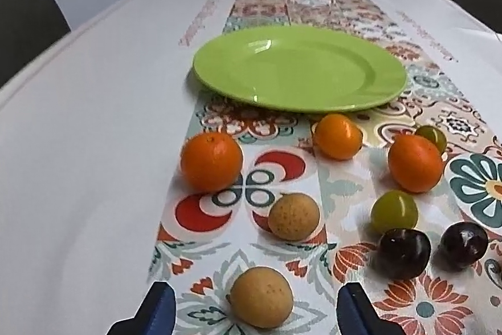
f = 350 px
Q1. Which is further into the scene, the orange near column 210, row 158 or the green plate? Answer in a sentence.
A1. The green plate sits farther back.

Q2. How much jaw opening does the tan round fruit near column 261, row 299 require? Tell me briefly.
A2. roughly 2.8 cm

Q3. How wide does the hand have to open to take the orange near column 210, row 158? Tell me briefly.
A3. 3.8 cm wide.

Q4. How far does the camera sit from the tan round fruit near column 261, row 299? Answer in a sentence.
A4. The camera is 14.7 cm from the tan round fruit near column 261, row 299.

